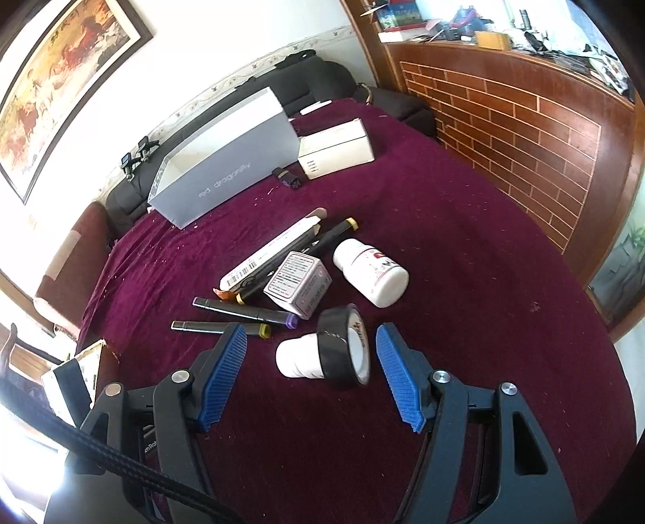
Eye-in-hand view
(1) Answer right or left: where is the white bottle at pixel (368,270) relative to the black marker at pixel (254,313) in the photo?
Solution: right
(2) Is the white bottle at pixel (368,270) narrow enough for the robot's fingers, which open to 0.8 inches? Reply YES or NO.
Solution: NO
